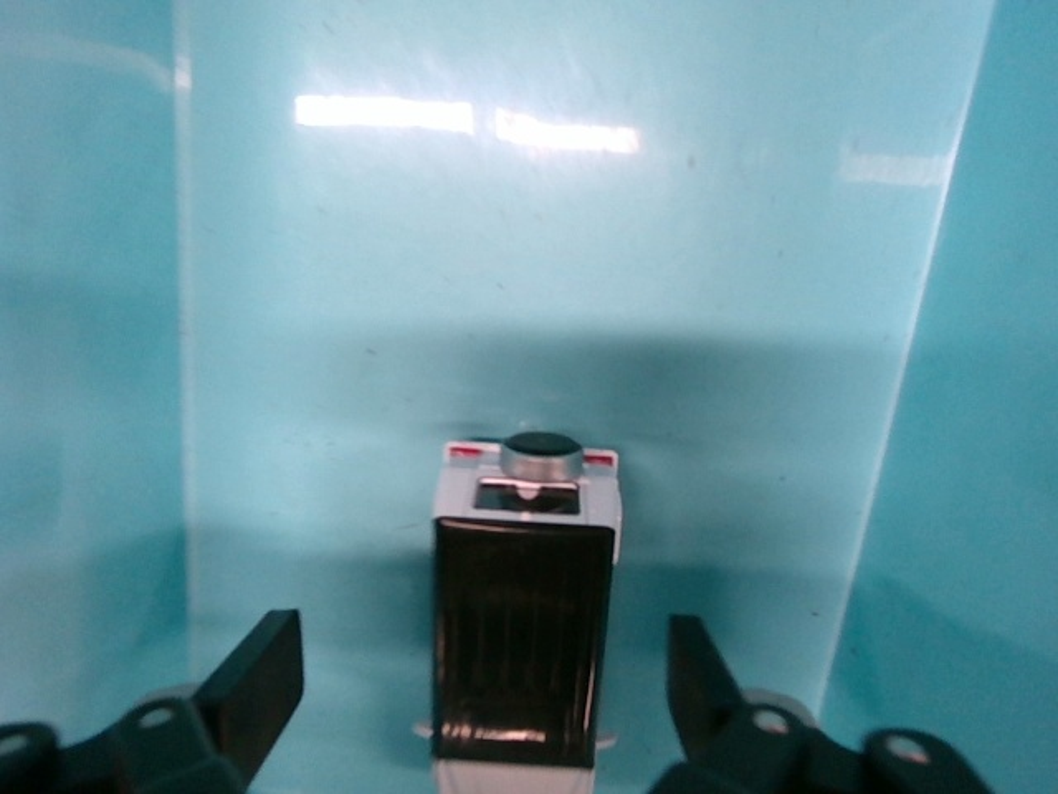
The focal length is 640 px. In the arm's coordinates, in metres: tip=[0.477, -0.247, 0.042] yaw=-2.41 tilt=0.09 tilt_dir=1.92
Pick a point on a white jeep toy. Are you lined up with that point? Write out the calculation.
White jeep toy: pixel (523, 637)
Where the gripper would land: (491, 632)
Offset right in the image ≈ 0.009 m
Offset up in the image ≈ 0.001 m
Image right, in the arm's axes = (cos(yaw), sin(yaw)) = (cos(-2.41), sin(-2.41)) = (-0.744, -0.668)
Image up, in the arm's axes = (-sin(yaw), cos(yaw)) = (0.668, -0.744)
Move = offset right * image right + offset up * image up = 0.009 * (-0.744, -0.668) + 0.001 * (0.668, -0.744) = (-0.006, -0.007) m
New position = tip + move = (0.477, -0.247) + (-0.006, -0.007) = (0.471, -0.254) m
Distance to move = sqrt((-0.006)^2 + (-0.007)^2) = 0.009 m
Lined up (within 0.02 m)? 0.009 < 0.02, so yes
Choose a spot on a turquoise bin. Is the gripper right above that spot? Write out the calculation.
Turquoise bin: pixel (544, 248)
Where the gripper would land: (491, 632)
Offset right in the image ≈ 0.015 m
Offset up in the image ≈ 0.097 m
Image right, in the arm's axes = (cos(yaw), sin(yaw)) = (cos(-2.41), sin(-2.41)) = (-0.744, -0.668)
Image up, in the arm's axes = (-sin(yaw), cos(yaw)) = (0.668, -0.744)
Move = offset right * image right + offset up * image up = 0.015 * (-0.744, -0.668) + 0.097 * (0.668, -0.744) = (0.054, -0.082) m
New position = tip + move = (0.477, -0.247) + (0.054, -0.082) = (0.531, -0.329) m
Distance to move = sqrt(0.054^2 + (-0.082)^2) = 0.098 m
Lined up (within 0.02 m)? 0.098 >= 0.02, so no
